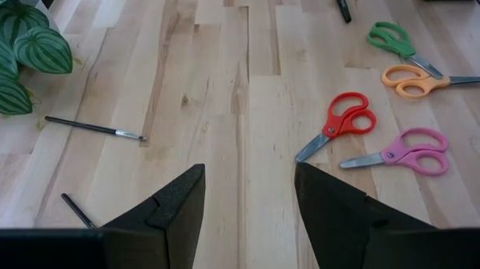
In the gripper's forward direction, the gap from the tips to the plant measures 0.23 m.
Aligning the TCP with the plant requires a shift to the left.
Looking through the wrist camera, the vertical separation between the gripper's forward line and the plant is 0.05 m up.
